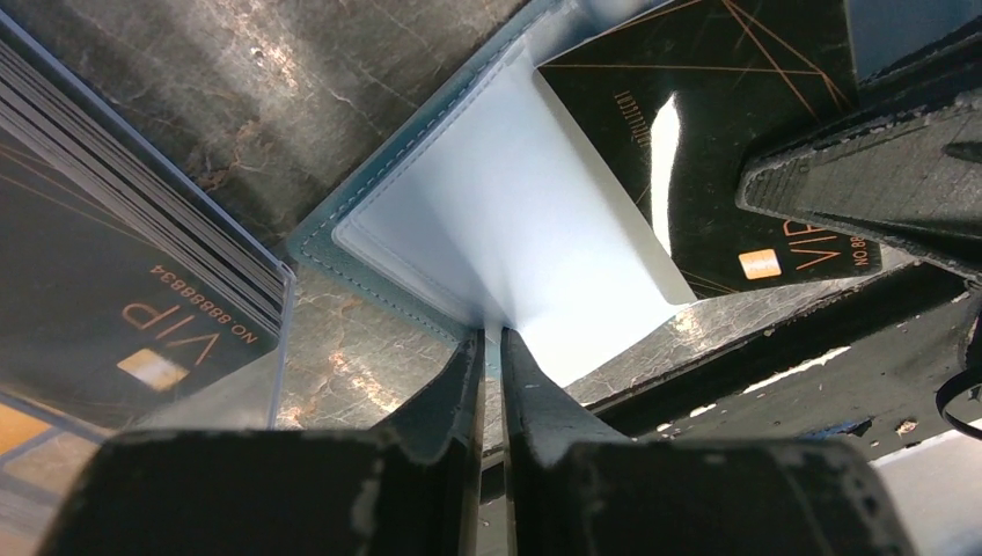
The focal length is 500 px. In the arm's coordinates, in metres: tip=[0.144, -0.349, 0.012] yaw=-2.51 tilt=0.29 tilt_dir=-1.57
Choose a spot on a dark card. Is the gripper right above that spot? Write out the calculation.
Dark card: at (717, 74)
Going straight down, the gripper lands at: (489, 330)
Offset right in the picture ≈ 0.042 m
Offset up in the picture ≈ 0.078 m
Picture right, in the arm's axes = (cos(yaw), sin(yaw)) = (cos(-2.51), sin(-2.51)) = (-0.807, -0.590)
Picture up, in the arm's axes = (-sin(yaw), cos(yaw)) = (0.590, -0.807)
Move = offset right × picture right + offset up × picture up = 0.042 × (-0.807, -0.590) + 0.078 × (0.590, -0.807) = (0.012, -0.088) m
New position = tip + move = (0.144, -0.349) + (0.012, -0.088) = (0.156, -0.437) m
Distance to move = √(0.012² + (-0.088)²) = 0.089 m
Lined up (within 0.02 m)? 0.089 ≥ 0.02, so no
